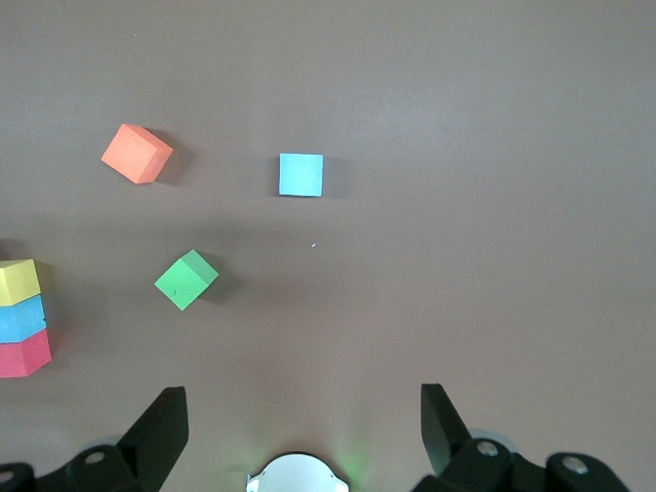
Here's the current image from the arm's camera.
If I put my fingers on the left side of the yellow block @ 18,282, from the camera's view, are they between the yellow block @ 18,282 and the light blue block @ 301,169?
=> no
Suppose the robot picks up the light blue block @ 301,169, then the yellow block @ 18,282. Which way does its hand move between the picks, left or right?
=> left
